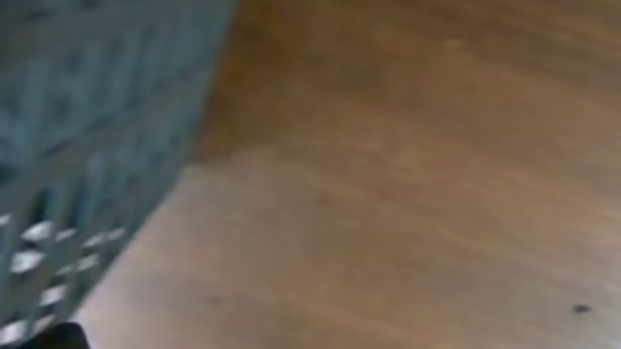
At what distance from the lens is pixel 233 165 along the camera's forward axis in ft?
1.219

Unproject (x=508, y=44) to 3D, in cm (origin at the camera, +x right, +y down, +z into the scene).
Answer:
(9.8, -6.5, 31.8)

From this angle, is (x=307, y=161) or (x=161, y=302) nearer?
(x=307, y=161)

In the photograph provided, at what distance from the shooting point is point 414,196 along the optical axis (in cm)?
35.5

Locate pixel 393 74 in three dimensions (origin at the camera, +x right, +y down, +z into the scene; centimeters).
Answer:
(4.3, -5.1, 33.6)

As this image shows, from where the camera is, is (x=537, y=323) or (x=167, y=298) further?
(x=167, y=298)

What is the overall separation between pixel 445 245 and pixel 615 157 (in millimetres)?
102

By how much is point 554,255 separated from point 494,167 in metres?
0.060

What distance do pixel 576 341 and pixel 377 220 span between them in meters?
0.131

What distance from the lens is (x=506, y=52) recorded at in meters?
0.320

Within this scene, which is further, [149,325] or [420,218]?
[149,325]

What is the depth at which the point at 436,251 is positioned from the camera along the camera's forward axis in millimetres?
362

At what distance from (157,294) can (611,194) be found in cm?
26.0

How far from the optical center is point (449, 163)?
1.130ft

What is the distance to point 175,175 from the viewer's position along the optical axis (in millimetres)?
370

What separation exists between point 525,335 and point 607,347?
4.7 cm

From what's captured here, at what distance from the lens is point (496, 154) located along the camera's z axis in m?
0.338

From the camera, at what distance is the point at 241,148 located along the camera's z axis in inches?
14.46

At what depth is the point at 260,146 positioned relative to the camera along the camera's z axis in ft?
1.197

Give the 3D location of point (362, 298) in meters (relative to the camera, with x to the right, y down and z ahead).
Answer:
(0.031, 0.069, 0.381)

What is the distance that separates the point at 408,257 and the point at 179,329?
141mm

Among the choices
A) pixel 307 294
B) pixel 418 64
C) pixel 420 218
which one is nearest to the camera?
pixel 418 64

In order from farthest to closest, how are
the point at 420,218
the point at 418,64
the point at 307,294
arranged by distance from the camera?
the point at 307,294, the point at 420,218, the point at 418,64
